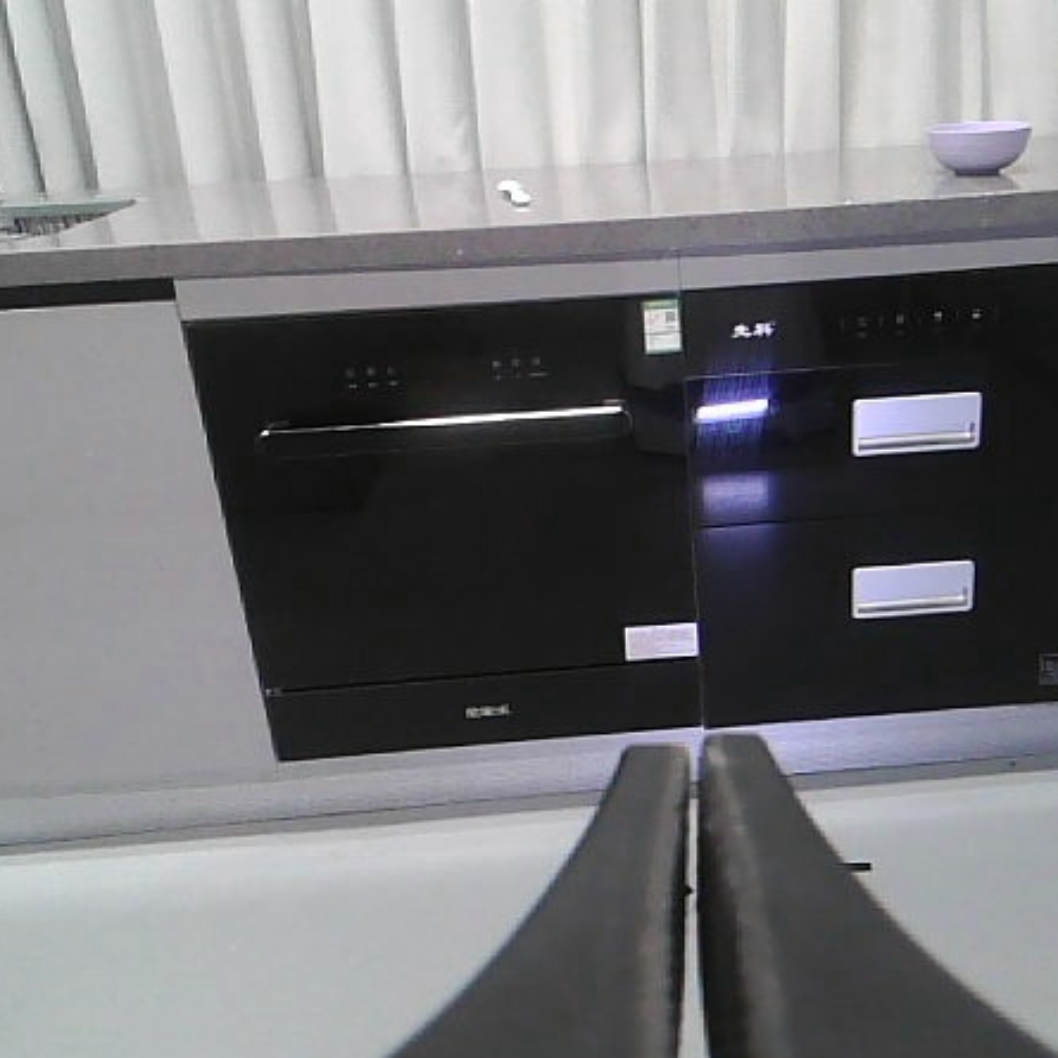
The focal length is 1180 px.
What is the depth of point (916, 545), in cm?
156.0
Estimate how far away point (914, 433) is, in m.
1.498
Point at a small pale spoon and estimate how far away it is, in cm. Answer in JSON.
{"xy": [514, 193], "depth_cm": 156.7}
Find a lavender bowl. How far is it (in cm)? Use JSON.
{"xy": [980, 143], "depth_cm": 148.1}
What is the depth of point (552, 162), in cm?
195.8
